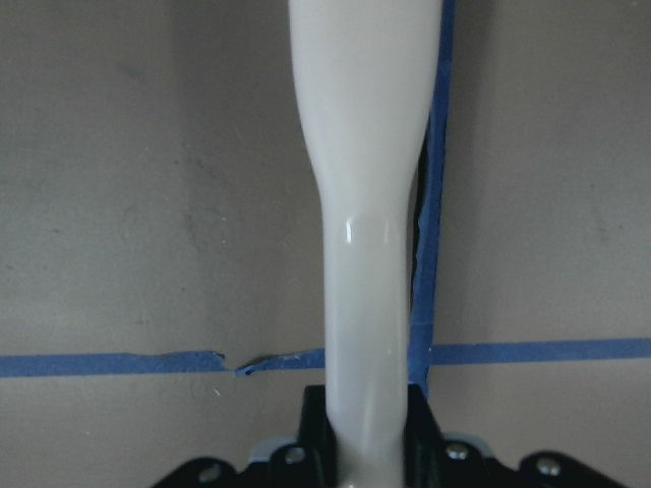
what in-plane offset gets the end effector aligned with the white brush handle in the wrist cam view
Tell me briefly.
0.1 inches left and 4.3 inches up.
